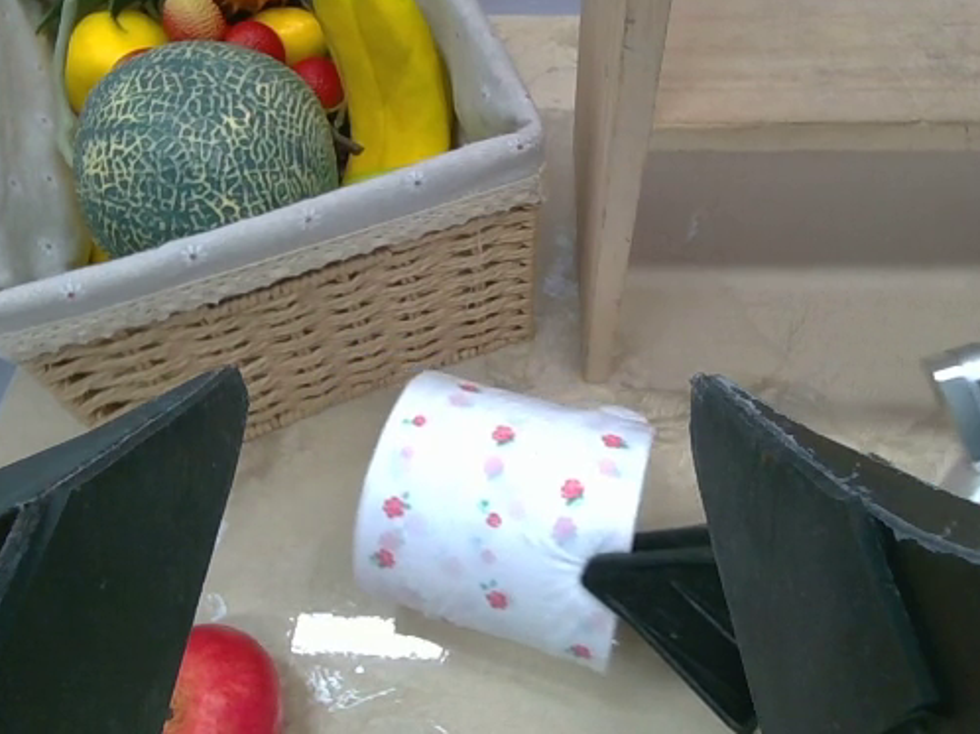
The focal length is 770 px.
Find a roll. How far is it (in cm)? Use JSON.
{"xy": [496, 489], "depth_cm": 32.1}
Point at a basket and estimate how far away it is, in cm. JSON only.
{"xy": [351, 290], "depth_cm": 37.8}
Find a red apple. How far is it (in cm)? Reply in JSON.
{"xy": [229, 693], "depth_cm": 31.7}
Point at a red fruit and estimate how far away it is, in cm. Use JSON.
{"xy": [325, 69], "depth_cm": 47.6}
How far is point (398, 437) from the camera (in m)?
0.334
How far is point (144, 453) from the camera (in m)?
0.106
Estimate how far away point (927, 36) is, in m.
0.312
